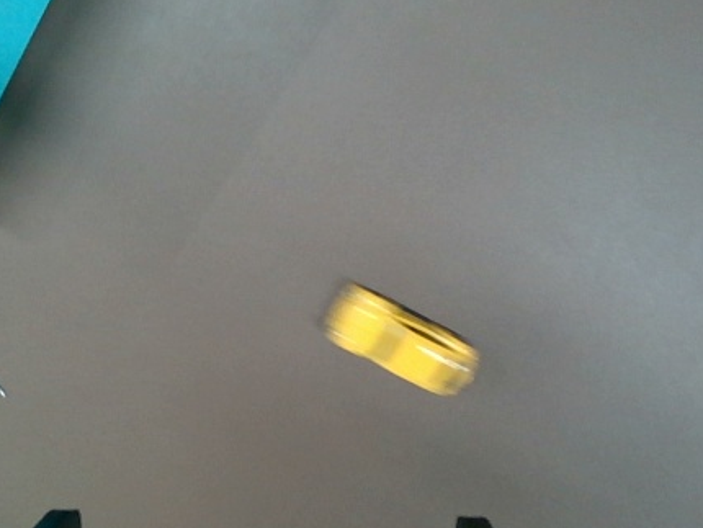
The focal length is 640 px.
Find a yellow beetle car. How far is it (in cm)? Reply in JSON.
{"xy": [367, 324], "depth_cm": 47.7}
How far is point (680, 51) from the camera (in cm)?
41.7
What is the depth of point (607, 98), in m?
0.428
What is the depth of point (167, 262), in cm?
47.7
